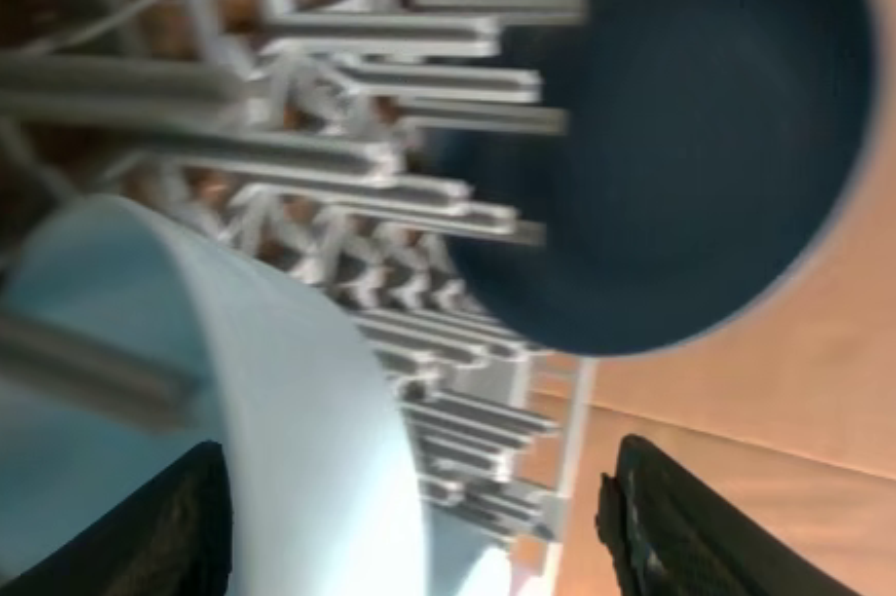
Q1. Left or right: which way must the jaws travel to line up with the dark blue bowl near x=685, y=112?
A1. Looks like right.

Q2. Guess how far the dark blue bowl near x=685, y=112 is from the lens.
A2. Close to 11.3 in.

Q3. How far above or below the gripper's pointing line does the dark blue bowl near x=685, y=112 sit in the in-hand camera?
A3. I'd say 0.3 in up.

